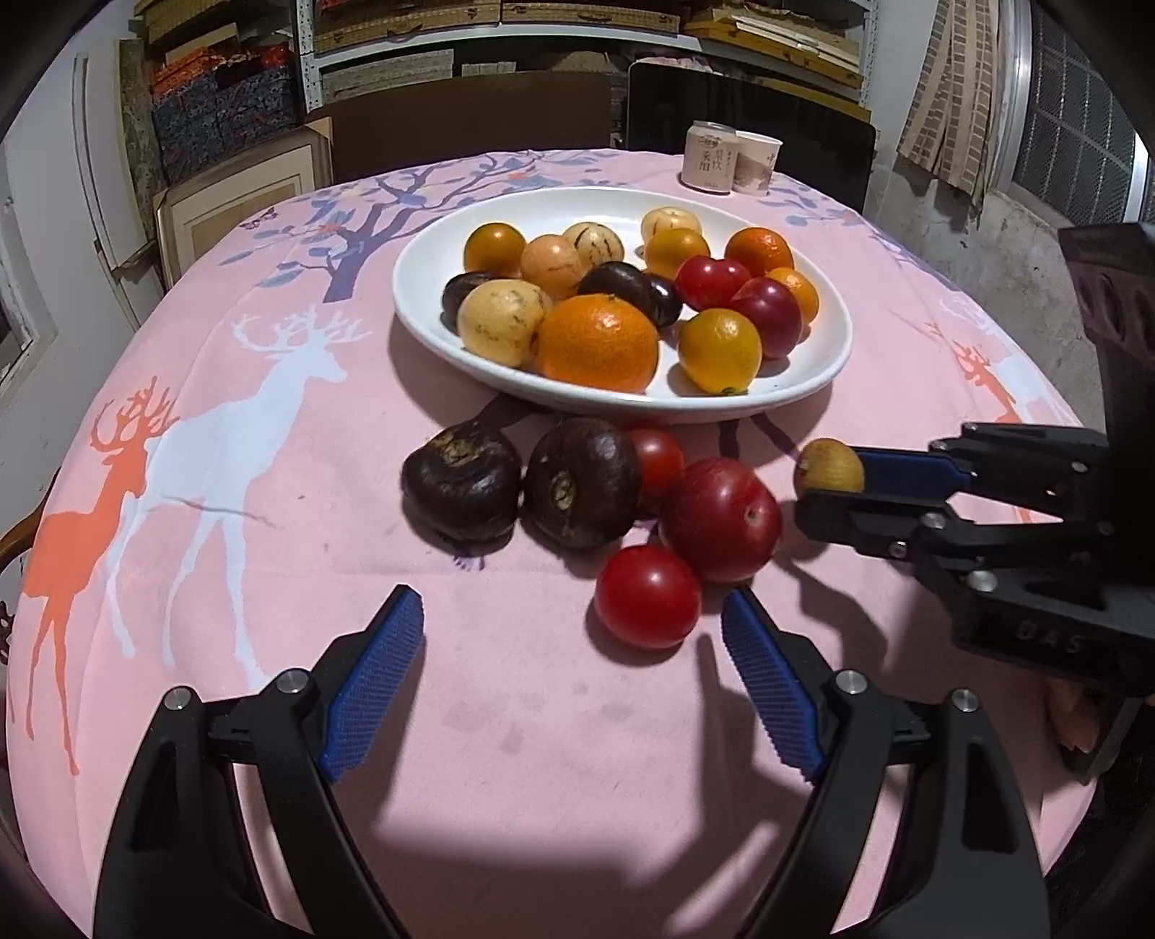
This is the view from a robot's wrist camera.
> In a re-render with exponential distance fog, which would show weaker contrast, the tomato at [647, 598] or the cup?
the cup
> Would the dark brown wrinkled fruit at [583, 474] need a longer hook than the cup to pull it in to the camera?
no
